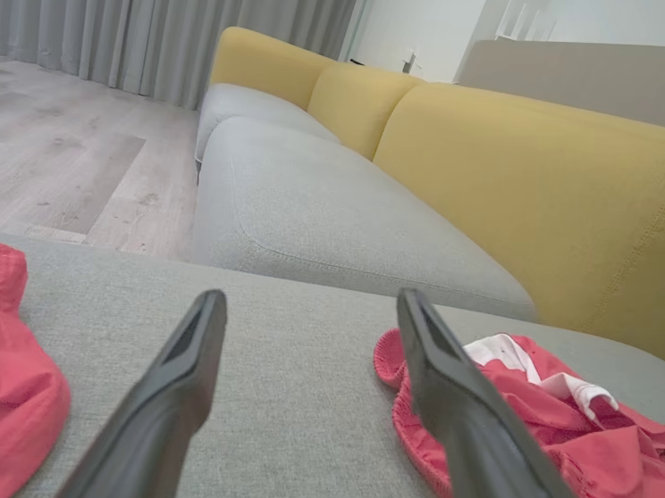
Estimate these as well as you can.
farther from camera: the surface at (634,219) or the surface at (266,387)? surface at (634,219)
Looking at this photo, what's the depth of the surface at (265,124), in millimeters? Leave out the unit. 1431
Which is closer to the camera if you compare the surface at (206,168) and the surface at (56,377)? surface at (56,377)
what is distance of the surface at (562,53) to the camera
Give it in millimeters. Leave out the unit. 1393
How far does the camera sit from the surface at (92,221), in millimeters? Leave out the unit. 1201
